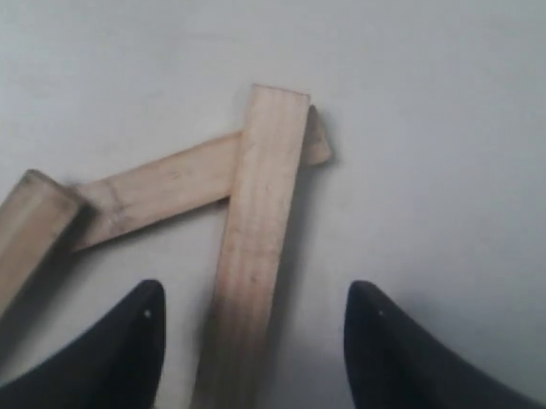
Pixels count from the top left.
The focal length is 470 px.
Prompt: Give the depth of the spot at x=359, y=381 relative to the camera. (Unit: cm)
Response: 10.8 cm

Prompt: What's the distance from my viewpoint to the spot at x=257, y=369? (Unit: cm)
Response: 13.1 cm

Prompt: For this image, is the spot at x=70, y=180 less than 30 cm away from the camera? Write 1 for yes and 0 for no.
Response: 1

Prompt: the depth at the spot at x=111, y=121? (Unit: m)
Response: 0.148 m

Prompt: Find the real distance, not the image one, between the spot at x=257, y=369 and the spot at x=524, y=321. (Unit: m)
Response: 0.090 m

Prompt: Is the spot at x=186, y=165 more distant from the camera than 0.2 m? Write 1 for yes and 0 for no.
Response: 0

